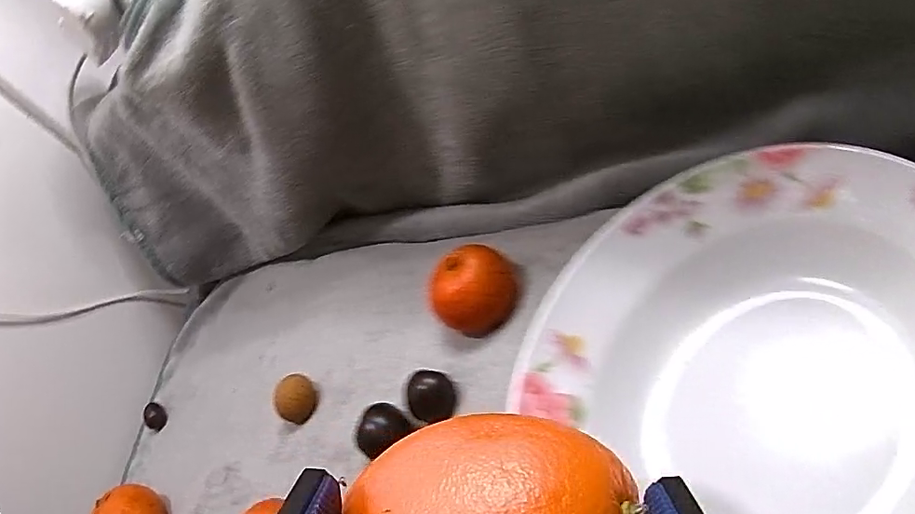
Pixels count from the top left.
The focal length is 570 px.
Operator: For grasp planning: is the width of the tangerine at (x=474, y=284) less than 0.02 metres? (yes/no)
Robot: no
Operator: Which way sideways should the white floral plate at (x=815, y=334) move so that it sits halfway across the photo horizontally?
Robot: left
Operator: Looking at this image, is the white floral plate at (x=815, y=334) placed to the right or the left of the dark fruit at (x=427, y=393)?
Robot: right
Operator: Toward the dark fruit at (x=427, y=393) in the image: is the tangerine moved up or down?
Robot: down
